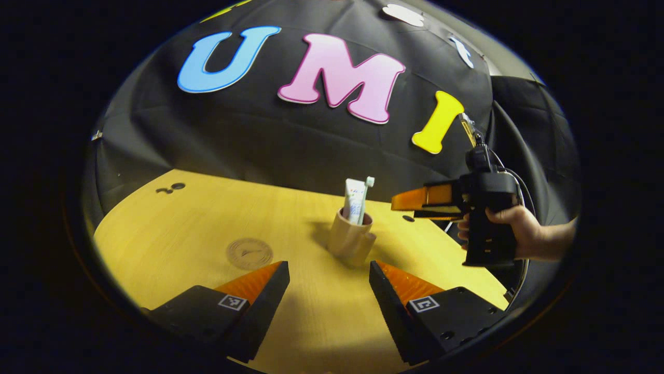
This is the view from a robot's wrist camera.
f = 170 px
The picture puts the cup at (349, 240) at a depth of 10.8 in.
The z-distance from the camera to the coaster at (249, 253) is 9.8 in.
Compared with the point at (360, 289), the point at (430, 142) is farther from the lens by 13.6 in.
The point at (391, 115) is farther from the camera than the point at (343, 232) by 8.8 in.
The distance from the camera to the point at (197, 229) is 9.9 in.
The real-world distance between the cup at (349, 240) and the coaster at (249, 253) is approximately 7.1 in.
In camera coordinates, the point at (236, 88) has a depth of 13.3 in.
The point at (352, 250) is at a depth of 11.3 in.
